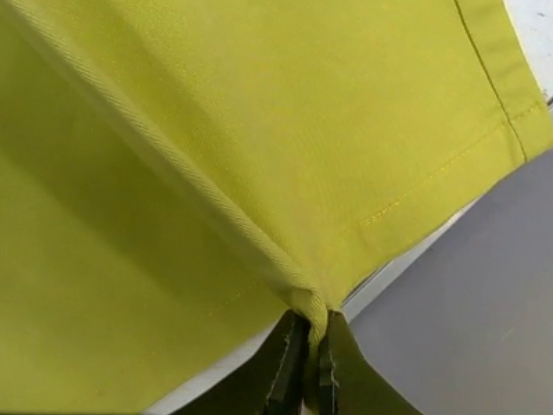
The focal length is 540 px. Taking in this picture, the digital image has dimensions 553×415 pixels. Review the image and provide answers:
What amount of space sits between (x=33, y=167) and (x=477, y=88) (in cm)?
15.1

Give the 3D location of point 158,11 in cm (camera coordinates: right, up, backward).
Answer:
(-3.3, 5.5, -16.4)

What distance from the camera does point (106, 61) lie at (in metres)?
0.162

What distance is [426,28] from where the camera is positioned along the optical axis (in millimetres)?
187

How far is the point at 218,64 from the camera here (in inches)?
6.78

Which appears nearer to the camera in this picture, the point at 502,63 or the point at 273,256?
the point at 273,256

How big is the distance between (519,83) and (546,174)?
0.039 meters

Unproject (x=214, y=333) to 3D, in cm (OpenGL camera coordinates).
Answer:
(-2.2, -4.6, -19.6)

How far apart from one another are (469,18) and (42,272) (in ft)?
0.553

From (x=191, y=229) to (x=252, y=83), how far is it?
5.1cm

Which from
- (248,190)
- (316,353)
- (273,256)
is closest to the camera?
(316,353)

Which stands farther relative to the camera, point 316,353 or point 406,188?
point 406,188

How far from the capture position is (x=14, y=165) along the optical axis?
0.588 feet

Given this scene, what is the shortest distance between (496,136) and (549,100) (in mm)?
33

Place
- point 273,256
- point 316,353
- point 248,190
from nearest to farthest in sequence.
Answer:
point 316,353
point 273,256
point 248,190

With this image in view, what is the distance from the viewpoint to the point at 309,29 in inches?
7.09

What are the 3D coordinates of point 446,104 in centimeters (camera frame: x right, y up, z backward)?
(6.0, 3.6, -19.1)

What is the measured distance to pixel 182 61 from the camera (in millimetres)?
168

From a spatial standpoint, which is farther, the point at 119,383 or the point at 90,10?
the point at 119,383

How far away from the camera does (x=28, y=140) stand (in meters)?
0.178

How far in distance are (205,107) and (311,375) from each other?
9.9 centimetres

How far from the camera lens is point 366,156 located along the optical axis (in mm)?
188

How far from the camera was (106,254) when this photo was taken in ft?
0.622
